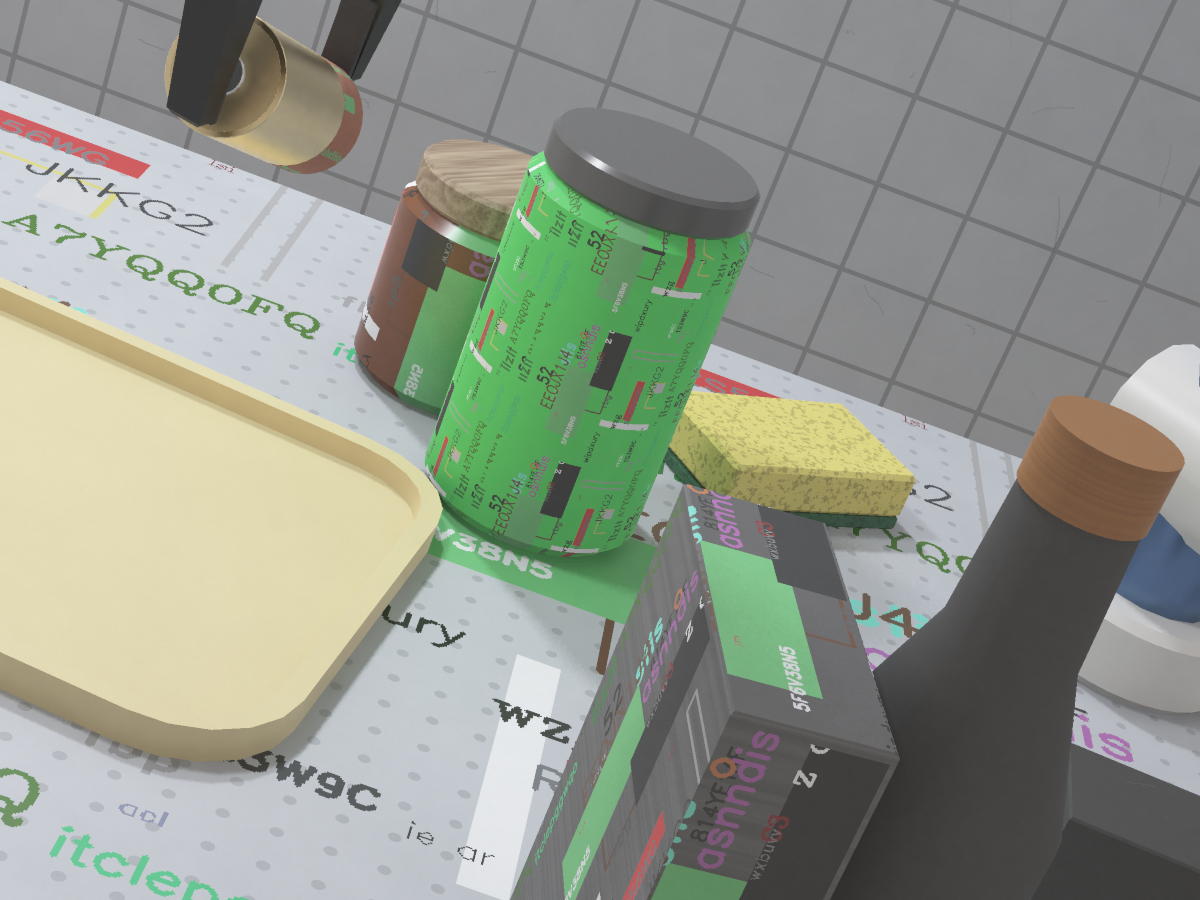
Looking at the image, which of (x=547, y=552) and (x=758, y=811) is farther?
(x=547, y=552)

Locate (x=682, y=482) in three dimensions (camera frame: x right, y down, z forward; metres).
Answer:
(0.035, 0.014, 0.905)

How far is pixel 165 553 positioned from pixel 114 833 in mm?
144

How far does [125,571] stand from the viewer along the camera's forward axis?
69.7 cm

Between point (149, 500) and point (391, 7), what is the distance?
0.307 meters

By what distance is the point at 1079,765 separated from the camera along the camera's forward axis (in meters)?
0.680

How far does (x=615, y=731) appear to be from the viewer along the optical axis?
0.502m

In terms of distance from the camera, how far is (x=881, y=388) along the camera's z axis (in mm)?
1225

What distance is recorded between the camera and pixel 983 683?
1.496ft

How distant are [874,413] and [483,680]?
1.255ft

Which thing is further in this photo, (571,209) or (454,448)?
(454,448)

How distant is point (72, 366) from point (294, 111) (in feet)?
1.288

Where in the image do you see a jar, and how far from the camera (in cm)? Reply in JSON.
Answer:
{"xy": [591, 332], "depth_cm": 76.2}

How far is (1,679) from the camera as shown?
0.625 meters

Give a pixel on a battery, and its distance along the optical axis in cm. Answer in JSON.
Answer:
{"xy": [285, 104], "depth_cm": 43.1}

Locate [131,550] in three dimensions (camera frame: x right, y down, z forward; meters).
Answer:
(-0.154, 0.033, 0.709)

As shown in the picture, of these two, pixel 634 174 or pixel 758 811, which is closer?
pixel 758 811

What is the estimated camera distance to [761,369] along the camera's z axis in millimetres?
1046

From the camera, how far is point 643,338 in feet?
2.508
